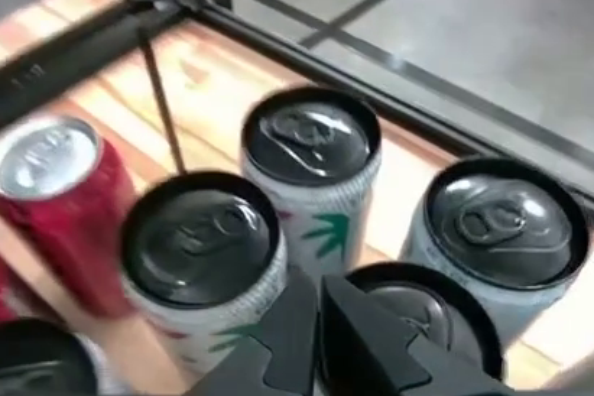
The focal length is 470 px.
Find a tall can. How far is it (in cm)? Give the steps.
Location: (57, 178)
Endpoints: (36, 251), (125, 170)
Span in pixels = √((125 − 36)² + (251 − 170)²) = 120 px
Actual span ≈ 5.8 cm
Distance from the camera = focal length × actual span ÷ span in pixels = 470 × 5.8 ÷ 120 = 22.7 cm
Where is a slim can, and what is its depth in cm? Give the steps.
Location: (310, 133)
Endpoints: (259, 185), (372, 185)
Span in pixels = 372 − 259 = 113 px
Actual span ≈ 4.2 cm
Distance from the camera = focal length × actual span ÷ span in pixels = 470 × 4.2 ÷ 113 = 17.5 cm
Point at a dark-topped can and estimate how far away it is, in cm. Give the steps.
Location: (500, 229)
Endpoints: (432, 180), (564, 291)
Span in pixels = √((564 − 432)² + (291 − 180)²) = 172 px
Actual span ≈ 5.3 cm
Distance from the camera = focal length × actual span ÷ span in pixels = 470 × 5.3 ÷ 172 = 14.5 cm
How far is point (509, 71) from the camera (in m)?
1.837
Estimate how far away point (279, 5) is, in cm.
217.0
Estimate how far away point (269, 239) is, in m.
0.153
